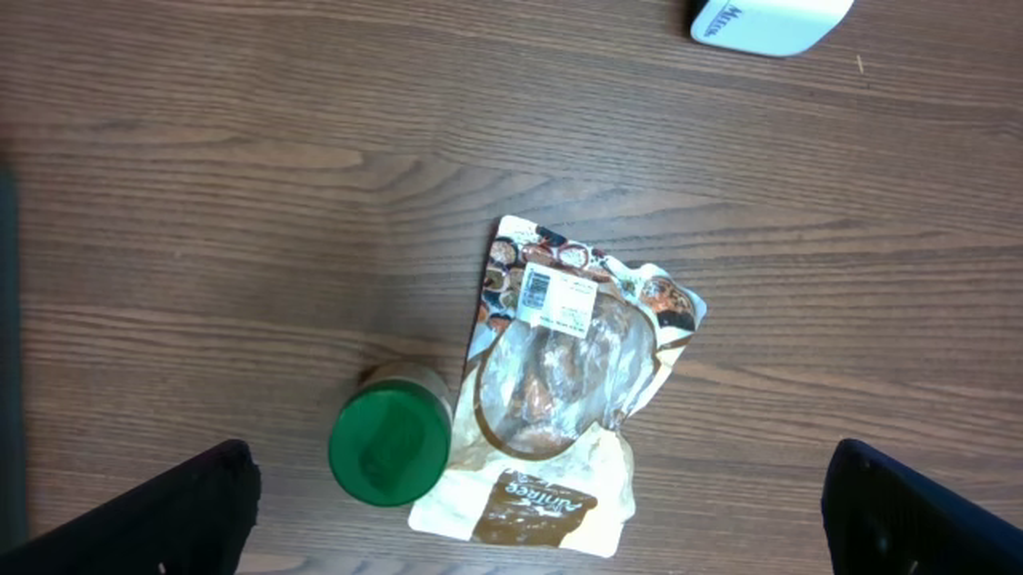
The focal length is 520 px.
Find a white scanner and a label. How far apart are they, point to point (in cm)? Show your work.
White scanner: at (761, 26), depth ≈ 34.4 cm
Label: at (560, 294), depth ≈ 34.0 cm
Gap across the image ≈ 22.5 cm
Depth gap = 34.4 − 34.0 = 0.4 cm
Distance = √(gap across the image² + depth gap²) = √(22.5² + 0.4²) = 22.5 cm
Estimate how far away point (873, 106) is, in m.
0.390
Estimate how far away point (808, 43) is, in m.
0.356
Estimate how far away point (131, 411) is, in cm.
34.6
